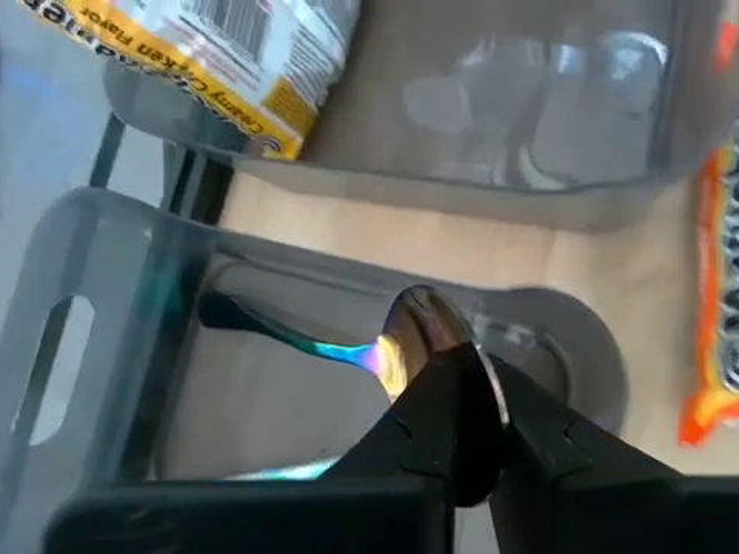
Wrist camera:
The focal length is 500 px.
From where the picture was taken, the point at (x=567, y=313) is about 0.171 metres away.
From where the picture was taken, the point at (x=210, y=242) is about 0.224 metres away.
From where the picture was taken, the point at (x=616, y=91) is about 0.178 metres away.
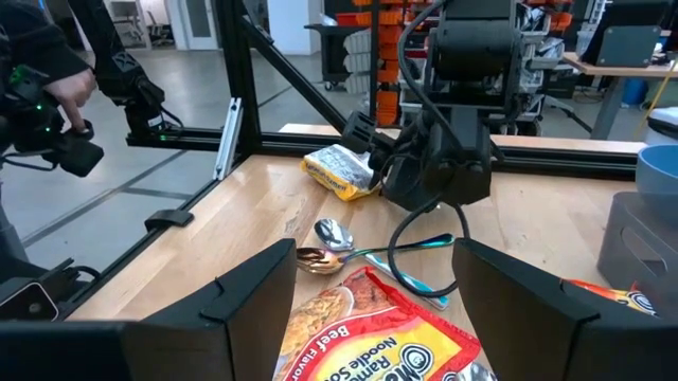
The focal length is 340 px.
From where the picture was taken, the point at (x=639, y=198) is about 0.328 metres away.
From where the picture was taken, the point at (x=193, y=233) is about 0.436 metres away.
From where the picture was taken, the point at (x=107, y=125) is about 3.554 metres away.
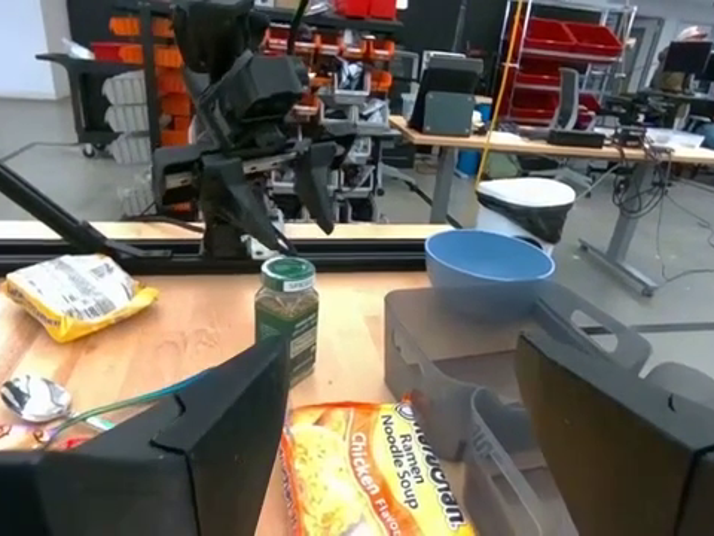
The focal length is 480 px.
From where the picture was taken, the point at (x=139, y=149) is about 2.538 metres away.
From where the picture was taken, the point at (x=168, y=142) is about 2.498 metres away.
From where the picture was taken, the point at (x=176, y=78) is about 2.361 metres away.
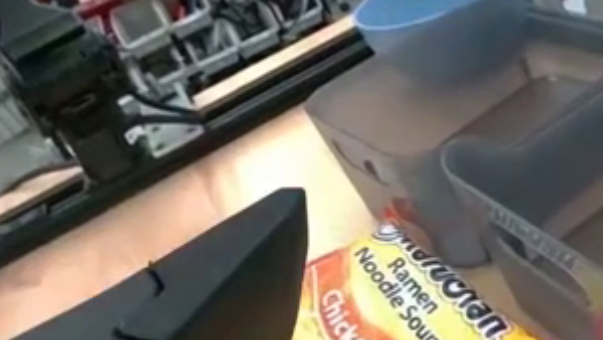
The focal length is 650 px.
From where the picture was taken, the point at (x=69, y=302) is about 0.502 metres away.
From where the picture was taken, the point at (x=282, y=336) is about 0.096 metres away.
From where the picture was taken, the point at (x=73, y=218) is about 0.602 metres away.
